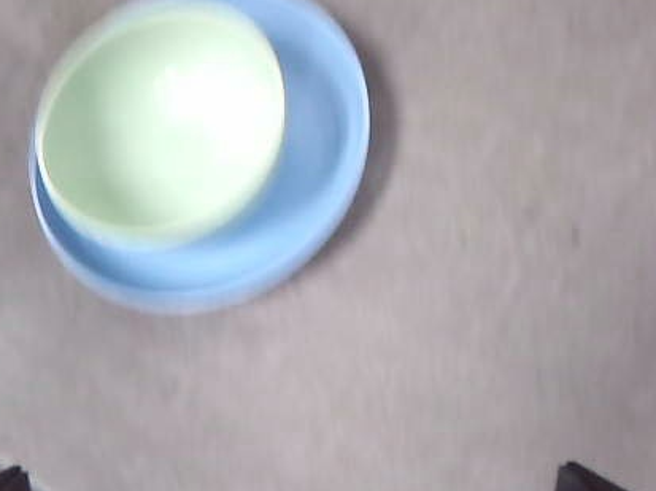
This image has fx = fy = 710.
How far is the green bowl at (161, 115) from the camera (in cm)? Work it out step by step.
Physical size: about 13.7 cm
Edges: (159, 0), (159, 243)
Size in pixels = 243 - 0 = 243 px
Depth = focal length * physical size / size in pixels = 710 * 13.7 / 243 = 40.0 cm
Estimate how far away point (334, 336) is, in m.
0.38
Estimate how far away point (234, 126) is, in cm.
41.5
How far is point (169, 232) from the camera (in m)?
0.37
